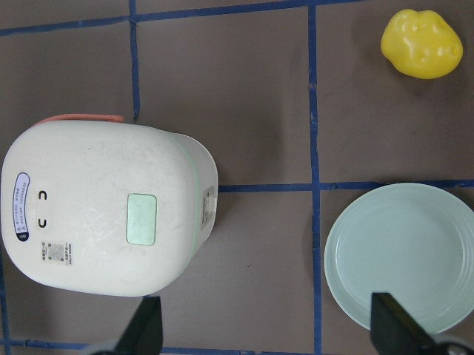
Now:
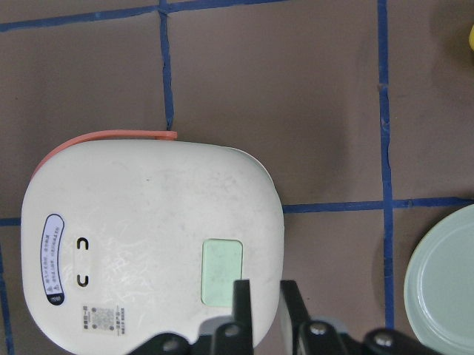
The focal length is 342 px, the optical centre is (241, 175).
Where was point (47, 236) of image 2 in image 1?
[18, 189]
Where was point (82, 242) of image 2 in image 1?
[42, 194]
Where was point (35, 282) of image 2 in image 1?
[9, 224]
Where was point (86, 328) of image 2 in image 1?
[44, 259]
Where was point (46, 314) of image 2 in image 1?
[15, 248]
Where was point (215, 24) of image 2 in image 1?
[175, 32]
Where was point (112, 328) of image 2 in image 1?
[62, 259]
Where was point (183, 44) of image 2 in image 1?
[148, 48]
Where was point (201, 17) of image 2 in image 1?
[163, 26]
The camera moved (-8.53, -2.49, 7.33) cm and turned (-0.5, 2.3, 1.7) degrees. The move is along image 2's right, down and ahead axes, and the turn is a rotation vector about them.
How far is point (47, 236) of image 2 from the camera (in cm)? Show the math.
Match in image 1: (18, 189)
Lens distortion: small
Corrected for the turn = (18, 189) rotated by (0.5, -2.3, -1.7) degrees = (-2, 193)
Parallax in x = -2 − 47 = -49 px
Pixels from centre = -2 − 241 = -243 px
Depth = (focal length × move right − pixels from centre × move ahead) ÷ parallax = (342 × (-8.53) − (-243) × 7.33) ÷ (-49) = (-2917.26 − (-1781.19)) ÷ (-49) = -1136.07 ÷ (-49) = 23.2 cm
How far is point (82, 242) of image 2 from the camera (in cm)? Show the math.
Match in image 1: (42, 194)
Lens distortion: small
Corrected for the turn = (42, 194) rotated by (0.5, -2.3, -1.7) degrees = (24, 198)
Parallax in x = 24 − 82 = -58 px
Pixels from centre = 24 − 241 = -217 px
Depth = (focal length × move right − pixels from centre × move ahead) ÷ parallax = (342 × (-8.53) − (-217) × 7.33) ÷ (-58) = (-2917.26 − (-1590.61)) ÷ (-58) = -1326.65 ÷ (-58) = 22.9 cm
